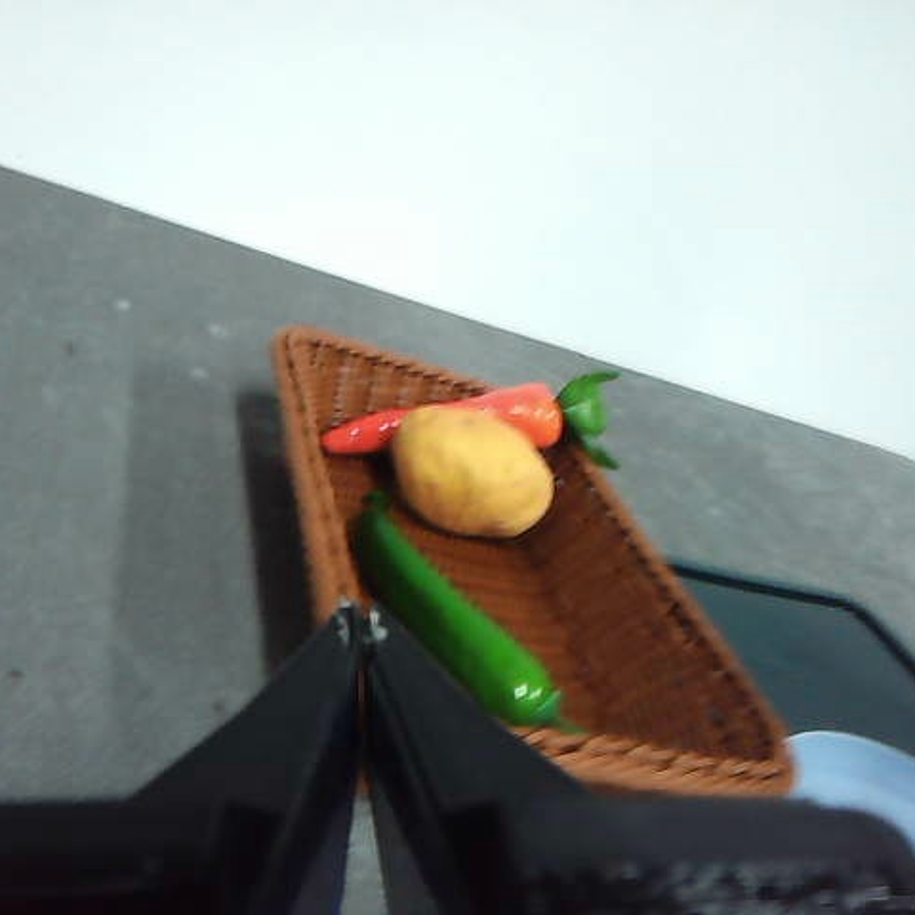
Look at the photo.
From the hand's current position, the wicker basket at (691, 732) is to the right.
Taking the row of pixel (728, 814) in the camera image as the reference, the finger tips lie above it.
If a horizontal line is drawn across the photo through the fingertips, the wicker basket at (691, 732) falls below it.
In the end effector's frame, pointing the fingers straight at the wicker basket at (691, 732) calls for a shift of 5.6 in right and 6.7 in down.
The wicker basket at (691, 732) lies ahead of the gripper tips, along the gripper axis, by 7.6 in.
